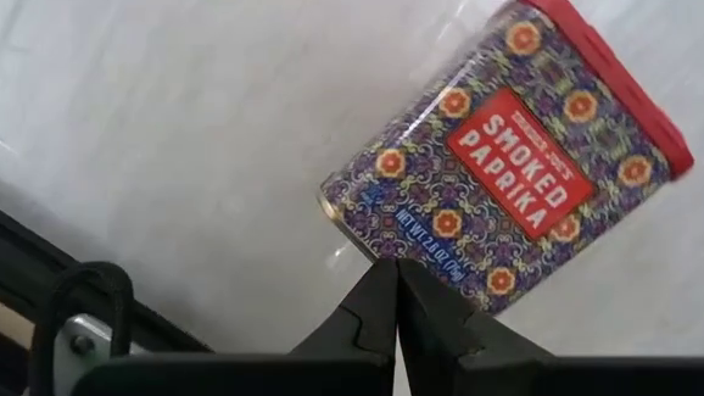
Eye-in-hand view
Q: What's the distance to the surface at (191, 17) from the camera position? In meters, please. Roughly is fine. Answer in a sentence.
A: The surface at (191, 17) appears at a camera distance of 0.15 m.
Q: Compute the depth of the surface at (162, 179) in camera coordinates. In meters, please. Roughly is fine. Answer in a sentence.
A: From the viewpoint of this photo, the surface at (162, 179) is 0.16 m away.
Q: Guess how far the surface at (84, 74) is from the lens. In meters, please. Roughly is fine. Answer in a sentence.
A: The z-distance from the camera to the surface at (84, 74) is 0.16 m.
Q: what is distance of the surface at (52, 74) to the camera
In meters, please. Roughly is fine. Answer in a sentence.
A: The surface at (52, 74) appears at a camera distance of 0.16 m.
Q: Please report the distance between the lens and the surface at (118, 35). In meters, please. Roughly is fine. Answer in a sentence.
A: The depth of the surface at (118, 35) is 0.15 m.
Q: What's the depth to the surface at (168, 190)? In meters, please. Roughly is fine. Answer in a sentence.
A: The distance from the camera to the surface at (168, 190) comes out to 0.16 m.
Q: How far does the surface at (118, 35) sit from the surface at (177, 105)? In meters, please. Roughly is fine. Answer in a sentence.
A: The distance from the surface at (177, 105) to the surface at (118, 35) is 0.03 m.
